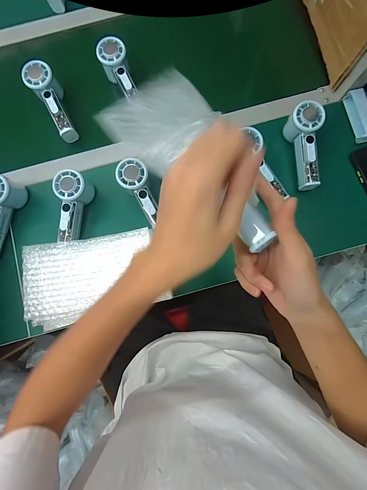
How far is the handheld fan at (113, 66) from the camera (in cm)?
48.8
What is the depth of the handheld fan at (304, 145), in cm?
44.5
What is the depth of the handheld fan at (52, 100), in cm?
48.5
